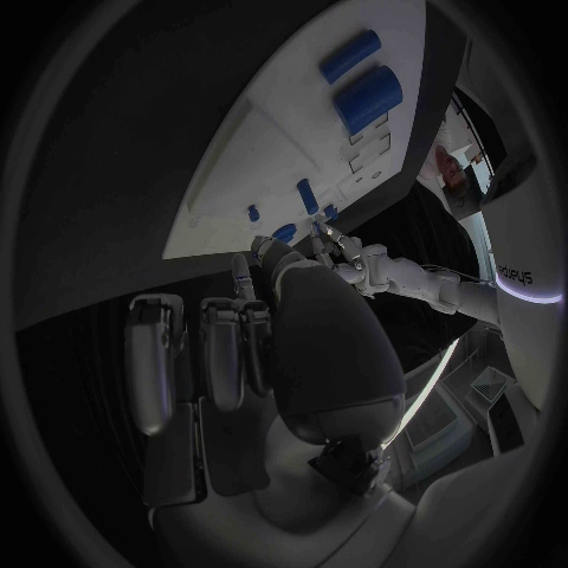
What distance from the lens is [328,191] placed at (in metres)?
0.272

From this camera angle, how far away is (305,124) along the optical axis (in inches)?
4.90

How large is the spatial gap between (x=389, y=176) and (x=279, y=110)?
1.198ft

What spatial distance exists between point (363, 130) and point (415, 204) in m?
1.421

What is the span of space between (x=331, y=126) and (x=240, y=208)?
13.1 centimetres

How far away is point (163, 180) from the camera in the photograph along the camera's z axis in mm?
112

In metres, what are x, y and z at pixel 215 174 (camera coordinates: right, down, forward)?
(-0.055, -0.075, 0.118)

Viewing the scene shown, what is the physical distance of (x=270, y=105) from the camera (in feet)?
0.310

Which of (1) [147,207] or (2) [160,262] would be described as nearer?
(1) [147,207]

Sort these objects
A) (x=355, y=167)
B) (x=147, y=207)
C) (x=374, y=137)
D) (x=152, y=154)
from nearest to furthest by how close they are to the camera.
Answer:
1. (x=152, y=154)
2. (x=147, y=207)
3. (x=374, y=137)
4. (x=355, y=167)

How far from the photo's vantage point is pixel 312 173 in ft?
0.611

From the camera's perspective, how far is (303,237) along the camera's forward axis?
474 mm

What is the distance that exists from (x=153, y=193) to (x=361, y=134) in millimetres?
234

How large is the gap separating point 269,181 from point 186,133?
9.5cm

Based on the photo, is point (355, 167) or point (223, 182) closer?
point (223, 182)

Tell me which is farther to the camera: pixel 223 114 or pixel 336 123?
pixel 336 123

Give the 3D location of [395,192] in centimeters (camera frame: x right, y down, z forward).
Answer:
(44.2, -27.8, 47.4)

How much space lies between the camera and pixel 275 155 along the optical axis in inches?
5.21

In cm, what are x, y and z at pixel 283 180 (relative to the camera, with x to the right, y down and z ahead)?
(0.4, -9.7, 17.2)

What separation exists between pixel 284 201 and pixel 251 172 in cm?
9.3

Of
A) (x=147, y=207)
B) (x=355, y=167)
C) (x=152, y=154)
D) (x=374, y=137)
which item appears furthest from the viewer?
(x=355, y=167)

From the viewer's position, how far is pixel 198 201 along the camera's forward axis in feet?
0.435

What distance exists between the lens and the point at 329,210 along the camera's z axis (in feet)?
1.053
